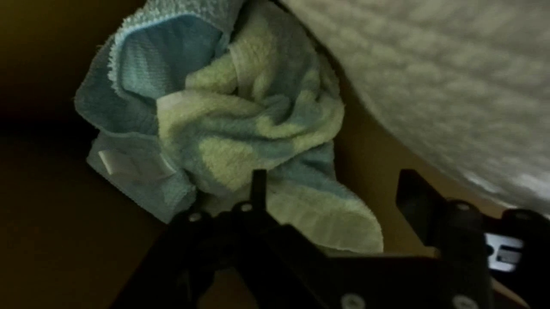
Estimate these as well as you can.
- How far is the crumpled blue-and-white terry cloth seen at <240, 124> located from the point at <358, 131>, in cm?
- 8.5 centimeters.
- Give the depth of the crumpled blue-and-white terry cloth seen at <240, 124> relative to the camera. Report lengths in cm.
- 17.2 centimeters.
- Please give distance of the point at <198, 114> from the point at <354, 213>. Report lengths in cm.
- 10.9 centimeters.
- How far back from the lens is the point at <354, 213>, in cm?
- 19.4 centimeters.
